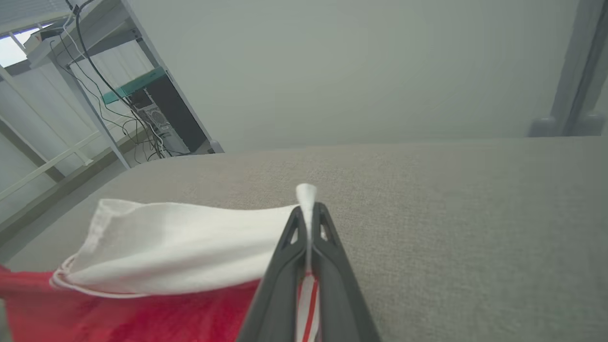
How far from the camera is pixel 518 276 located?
0.13 metres

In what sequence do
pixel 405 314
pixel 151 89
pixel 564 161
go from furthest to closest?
pixel 151 89
pixel 564 161
pixel 405 314

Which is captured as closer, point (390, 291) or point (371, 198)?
point (390, 291)

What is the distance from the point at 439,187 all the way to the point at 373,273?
0.363ft

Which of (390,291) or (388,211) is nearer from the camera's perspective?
(390,291)

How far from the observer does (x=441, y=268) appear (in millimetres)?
154

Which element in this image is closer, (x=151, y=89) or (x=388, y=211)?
(x=388, y=211)

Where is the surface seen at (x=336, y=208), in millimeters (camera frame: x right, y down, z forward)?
(33, 39, 243)

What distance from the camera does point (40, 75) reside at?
1.35m

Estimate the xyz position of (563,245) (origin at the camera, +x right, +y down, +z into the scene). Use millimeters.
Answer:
(163, 46, 139)

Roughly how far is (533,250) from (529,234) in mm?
14

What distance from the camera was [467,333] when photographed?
0.390 ft

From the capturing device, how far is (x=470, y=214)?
0.18 metres

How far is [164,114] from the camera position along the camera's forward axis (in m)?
1.16

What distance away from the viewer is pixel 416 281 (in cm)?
15.2

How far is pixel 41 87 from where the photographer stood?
4.479ft

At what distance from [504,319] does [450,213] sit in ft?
0.28

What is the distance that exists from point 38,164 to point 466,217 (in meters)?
2.10

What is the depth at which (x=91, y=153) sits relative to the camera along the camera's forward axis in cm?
156.4

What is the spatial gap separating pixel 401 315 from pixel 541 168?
0.18 m

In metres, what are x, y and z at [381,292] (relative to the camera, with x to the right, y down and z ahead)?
(0.052, 0.082, 0.154)

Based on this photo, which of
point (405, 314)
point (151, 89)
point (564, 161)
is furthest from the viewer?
point (151, 89)

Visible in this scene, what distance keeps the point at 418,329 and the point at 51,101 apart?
208.5 centimetres
